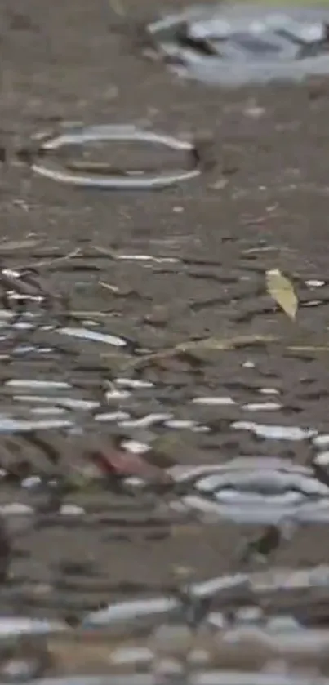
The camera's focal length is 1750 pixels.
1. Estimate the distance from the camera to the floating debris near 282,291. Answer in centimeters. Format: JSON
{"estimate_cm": 80.3}
